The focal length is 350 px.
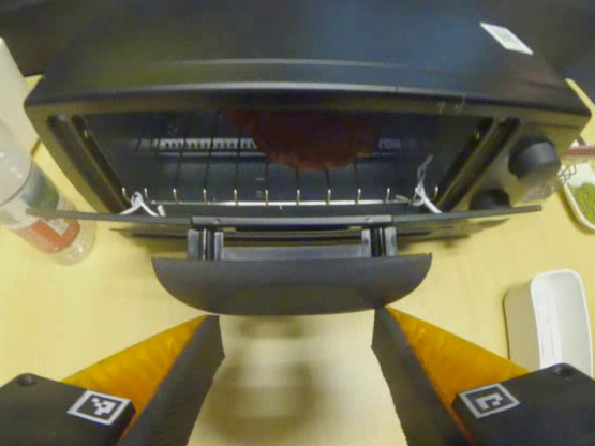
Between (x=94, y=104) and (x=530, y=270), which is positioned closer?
(x=94, y=104)

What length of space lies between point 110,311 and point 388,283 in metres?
0.22

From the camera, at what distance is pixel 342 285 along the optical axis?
13.1 centimetres

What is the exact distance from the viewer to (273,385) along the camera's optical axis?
0.746 ft

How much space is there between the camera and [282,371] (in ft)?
0.77

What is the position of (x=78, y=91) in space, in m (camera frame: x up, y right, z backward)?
(0.064, -0.101, -0.123)

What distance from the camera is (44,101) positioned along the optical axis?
121 millimetres

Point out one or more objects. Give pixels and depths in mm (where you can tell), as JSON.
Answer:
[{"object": "white tray", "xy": [551, 320], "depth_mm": 249}, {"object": "black oven", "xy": [297, 95], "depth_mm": 130}, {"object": "pale yellow wood-grain worktop", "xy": [10, 310]}, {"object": "door handle", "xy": [294, 281], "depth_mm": 129}]

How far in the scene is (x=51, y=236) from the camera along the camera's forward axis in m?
0.22

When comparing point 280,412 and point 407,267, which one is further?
point 280,412

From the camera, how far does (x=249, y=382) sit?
0.23 metres

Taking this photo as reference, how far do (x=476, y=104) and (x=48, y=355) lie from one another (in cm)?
36.1

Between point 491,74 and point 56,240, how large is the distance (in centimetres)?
32.8

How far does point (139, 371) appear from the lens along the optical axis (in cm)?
9.6

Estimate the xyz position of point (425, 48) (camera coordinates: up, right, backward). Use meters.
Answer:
(0.102, 0.070, -0.151)

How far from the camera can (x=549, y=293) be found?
25.3cm

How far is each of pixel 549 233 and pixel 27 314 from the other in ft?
1.71

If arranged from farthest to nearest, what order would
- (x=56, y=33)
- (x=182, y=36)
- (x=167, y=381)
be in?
1. (x=56, y=33)
2. (x=182, y=36)
3. (x=167, y=381)
